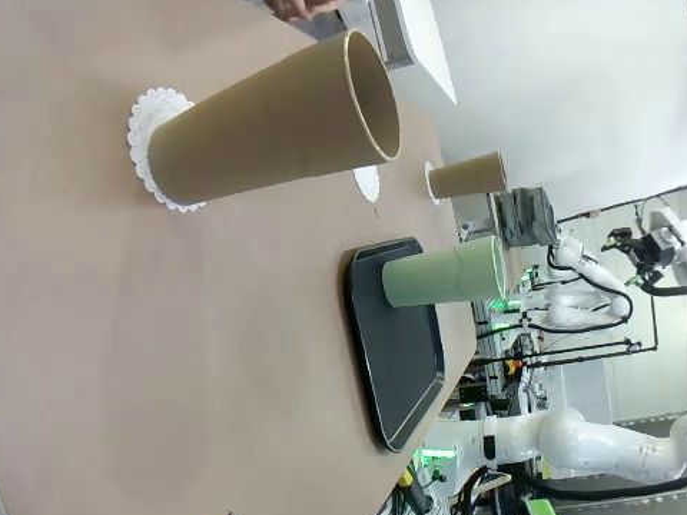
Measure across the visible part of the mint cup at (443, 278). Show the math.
Actual size ≈ 6.6 cm
Endpoints: (440, 251), (447, 300)
Size in the image = √((447 - 440)² + (300 - 251)²) = 49 px
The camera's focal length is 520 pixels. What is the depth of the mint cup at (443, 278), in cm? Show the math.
Distance from the camera = focal length × actual size / size in the image = 520 × 6.6 / 49 = 70.0 cm
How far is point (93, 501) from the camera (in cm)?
24.5
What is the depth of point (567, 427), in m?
1.090
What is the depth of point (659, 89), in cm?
200.4
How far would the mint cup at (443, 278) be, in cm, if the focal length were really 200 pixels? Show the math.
Distance from the camera = focal length × actual size / size in the image = 200 × 6.6 / 49 = 26.9 cm
